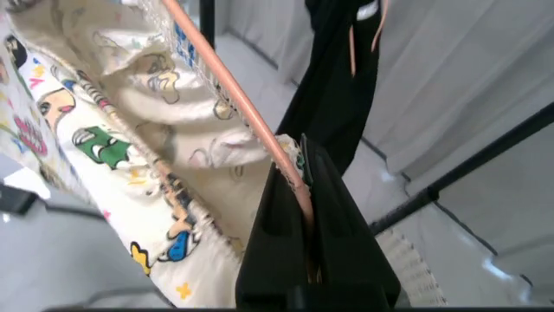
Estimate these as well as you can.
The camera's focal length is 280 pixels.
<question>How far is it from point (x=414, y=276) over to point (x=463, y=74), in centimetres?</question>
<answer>71.5 centimetres</answer>
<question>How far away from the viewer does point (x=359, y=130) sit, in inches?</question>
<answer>16.7 inches</answer>
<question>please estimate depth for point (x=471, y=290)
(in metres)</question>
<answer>1.250 metres</answer>
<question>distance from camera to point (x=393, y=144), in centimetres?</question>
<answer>140.6 centimetres</answer>
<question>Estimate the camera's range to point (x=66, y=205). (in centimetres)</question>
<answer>109.1 centimetres</answer>
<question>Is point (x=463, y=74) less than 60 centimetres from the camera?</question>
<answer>no</answer>
